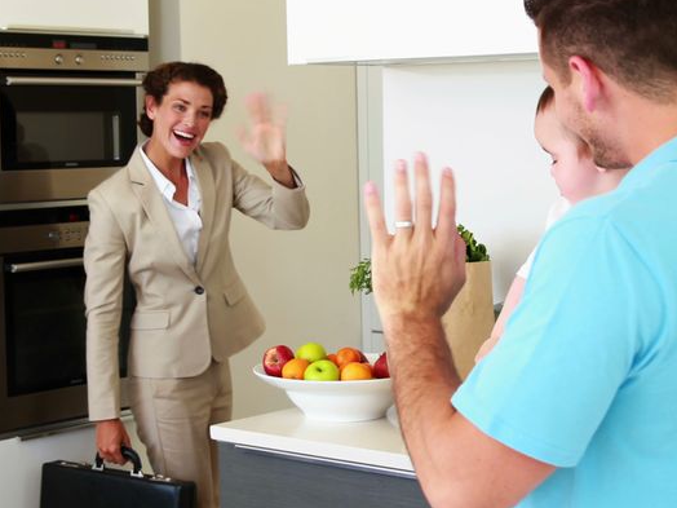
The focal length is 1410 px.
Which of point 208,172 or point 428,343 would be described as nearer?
point 428,343

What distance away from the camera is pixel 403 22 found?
9.34 feet

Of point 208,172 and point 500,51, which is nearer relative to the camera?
point 500,51

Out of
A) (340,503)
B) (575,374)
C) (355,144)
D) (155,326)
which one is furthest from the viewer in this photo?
(355,144)

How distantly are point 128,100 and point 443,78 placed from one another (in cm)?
127

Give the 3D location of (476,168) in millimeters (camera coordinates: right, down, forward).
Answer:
(317, -197, 3231)

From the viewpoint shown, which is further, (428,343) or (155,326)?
(155,326)

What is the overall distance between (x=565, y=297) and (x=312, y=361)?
176cm

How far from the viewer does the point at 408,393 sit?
1397 mm

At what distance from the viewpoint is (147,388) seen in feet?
12.4

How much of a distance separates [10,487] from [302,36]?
1.67 m

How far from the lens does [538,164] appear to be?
3125 mm

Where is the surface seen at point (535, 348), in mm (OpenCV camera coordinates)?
(175, 84, 1244)

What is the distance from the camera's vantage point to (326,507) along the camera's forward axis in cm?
269

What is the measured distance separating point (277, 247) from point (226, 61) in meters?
0.69

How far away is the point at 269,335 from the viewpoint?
499 centimetres

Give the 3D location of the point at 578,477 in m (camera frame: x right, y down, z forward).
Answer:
(0.23, 0.21, 1.34)

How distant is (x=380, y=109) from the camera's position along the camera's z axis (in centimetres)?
528

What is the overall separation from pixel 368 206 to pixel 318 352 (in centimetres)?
156

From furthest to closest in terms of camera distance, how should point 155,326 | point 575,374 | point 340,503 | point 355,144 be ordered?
point 355,144 → point 155,326 → point 340,503 → point 575,374

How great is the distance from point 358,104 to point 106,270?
1.82 m

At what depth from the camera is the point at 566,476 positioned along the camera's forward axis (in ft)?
4.46

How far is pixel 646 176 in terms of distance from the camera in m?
1.33
